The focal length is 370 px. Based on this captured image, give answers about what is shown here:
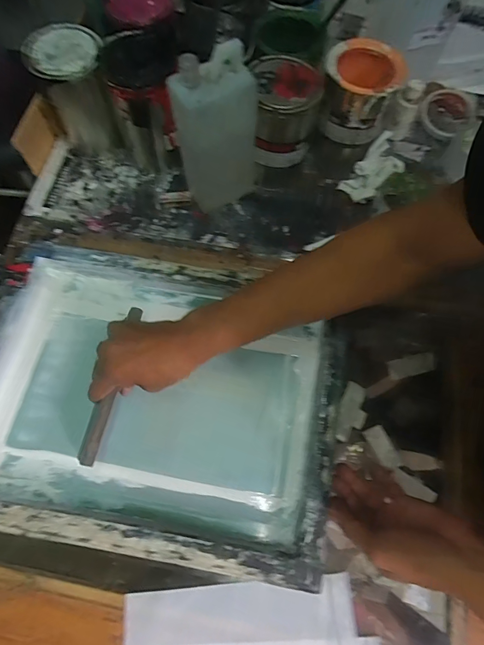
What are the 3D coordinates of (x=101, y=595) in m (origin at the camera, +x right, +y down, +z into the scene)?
(-0.158, 0.307, 0.415)

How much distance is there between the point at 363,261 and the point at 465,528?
0.254 meters

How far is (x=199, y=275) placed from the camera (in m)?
0.509

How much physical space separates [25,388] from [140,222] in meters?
0.293

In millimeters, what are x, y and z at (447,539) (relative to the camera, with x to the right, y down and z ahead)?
(179, 189, 320)

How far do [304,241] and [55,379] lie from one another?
1.352ft

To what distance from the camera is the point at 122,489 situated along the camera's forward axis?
446 mm

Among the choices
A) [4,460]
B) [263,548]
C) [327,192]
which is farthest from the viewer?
[327,192]

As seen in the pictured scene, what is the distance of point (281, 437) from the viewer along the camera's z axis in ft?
1.535

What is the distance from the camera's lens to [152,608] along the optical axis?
399 mm

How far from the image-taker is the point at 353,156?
1.946ft

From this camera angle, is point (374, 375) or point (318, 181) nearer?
point (374, 375)

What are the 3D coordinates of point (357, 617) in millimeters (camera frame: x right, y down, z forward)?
(127, 326, 408)

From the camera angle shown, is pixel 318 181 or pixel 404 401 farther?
pixel 318 181

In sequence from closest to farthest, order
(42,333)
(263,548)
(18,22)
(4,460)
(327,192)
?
(263,548) → (4,460) → (42,333) → (327,192) → (18,22)

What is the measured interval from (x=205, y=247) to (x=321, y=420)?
12.18 inches

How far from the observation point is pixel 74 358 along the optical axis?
50.7cm

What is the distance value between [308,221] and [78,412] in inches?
17.40

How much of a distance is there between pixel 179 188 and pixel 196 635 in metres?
0.605

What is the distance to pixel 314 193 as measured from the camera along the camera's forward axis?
2.002ft

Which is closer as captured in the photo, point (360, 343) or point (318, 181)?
point (360, 343)

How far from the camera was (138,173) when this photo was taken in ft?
2.033

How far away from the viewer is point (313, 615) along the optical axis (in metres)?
0.404
